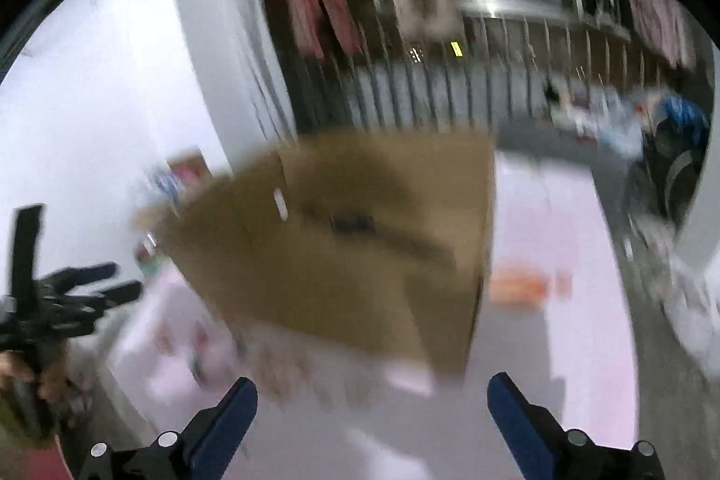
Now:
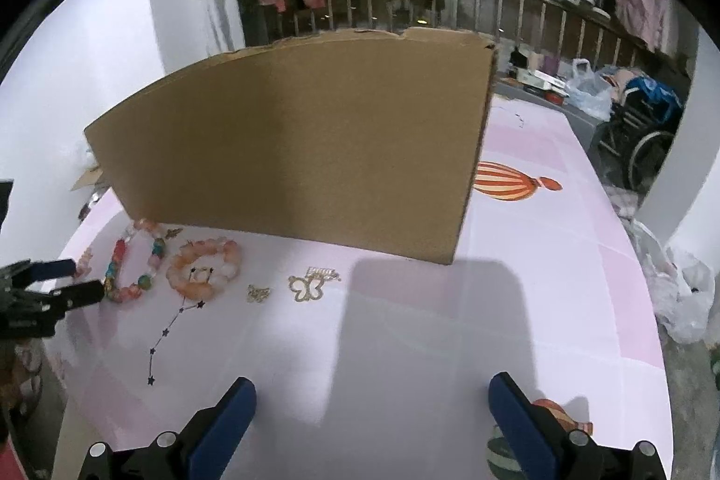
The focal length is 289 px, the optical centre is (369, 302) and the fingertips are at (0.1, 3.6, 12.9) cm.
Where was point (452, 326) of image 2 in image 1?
[458, 422]
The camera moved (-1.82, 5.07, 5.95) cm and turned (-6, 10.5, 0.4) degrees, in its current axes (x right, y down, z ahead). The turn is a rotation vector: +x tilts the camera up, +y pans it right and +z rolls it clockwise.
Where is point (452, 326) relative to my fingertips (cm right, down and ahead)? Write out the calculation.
In image 1: (458, 422)
Lens distortion: too large to triangulate
Depth by eye ≈ 13.7 cm
Right of the camera ≈ 4.1 cm
Down from the camera ≈ 1.2 cm
Offset = (right, down, depth) − fingertips = (4.1, 1.2, 13.7) − (0.1, 3.6, 12.9) = (4.0, -2.4, 0.8) cm
Would closing now pinch that exact spot? no
